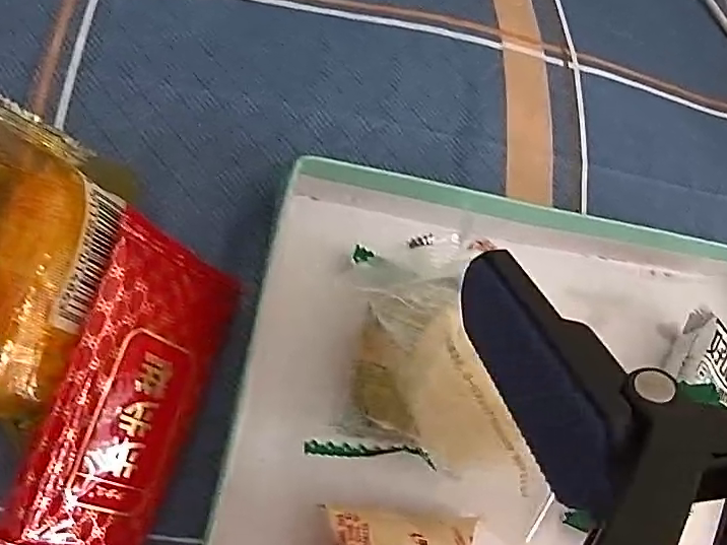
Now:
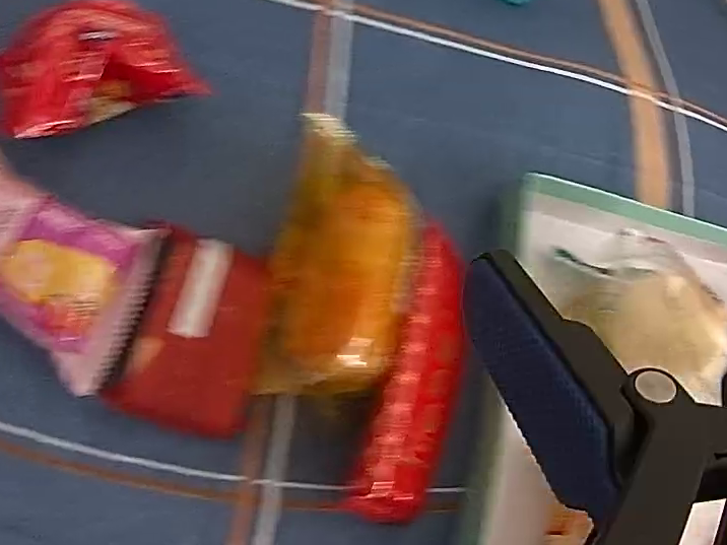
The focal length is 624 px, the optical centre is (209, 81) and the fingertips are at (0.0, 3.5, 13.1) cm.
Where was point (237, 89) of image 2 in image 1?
out of view
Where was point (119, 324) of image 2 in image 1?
out of view
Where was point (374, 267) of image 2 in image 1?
[27, 268]
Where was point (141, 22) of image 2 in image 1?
out of view
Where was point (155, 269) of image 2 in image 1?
out of view
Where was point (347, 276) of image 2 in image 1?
out of view
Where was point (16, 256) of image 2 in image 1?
out of view
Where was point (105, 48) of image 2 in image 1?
out of view
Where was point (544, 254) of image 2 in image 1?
[340, 251]
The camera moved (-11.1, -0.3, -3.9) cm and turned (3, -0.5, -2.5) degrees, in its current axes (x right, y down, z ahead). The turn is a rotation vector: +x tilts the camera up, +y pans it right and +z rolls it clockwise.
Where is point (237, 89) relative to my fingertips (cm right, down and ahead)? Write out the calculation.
Same point in image 1: out of view, so can't triangulate
Estimated depth ≈ 28.2 cm
Right of the camera = (x - centre x) · depth / focal length = (237 - 209) · 28.2 / 624 = 1.3 cm
Down from the camera = (y - centre y) · depth / focal length = (89 - 81) · 28.2 / 624 = 0.4 cm
Offset = (right, down, depth) - fingertips = (1.3, 0.4, 28.2) - (0.0, 3.5, 13.1) = (1.3, -3.1, 15.1) cm
Is that point where the fingertips would close? no
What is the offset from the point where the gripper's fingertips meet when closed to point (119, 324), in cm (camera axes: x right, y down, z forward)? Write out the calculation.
Same point in image 1: out of view, so can't triangulate
Estimated depth ≈ 20.4 cm
Right of the camera ≈ -3.1 cm
Down from the camera ≈ 8.5 cm
Offset = (right, down, depth) - fingertips = (-3.1, 8.5, 20.4) - (0.0, 3.5, 13.1) = (-3.1, 5.0, 7.3) cm
Is that point where the fingertips would close? no
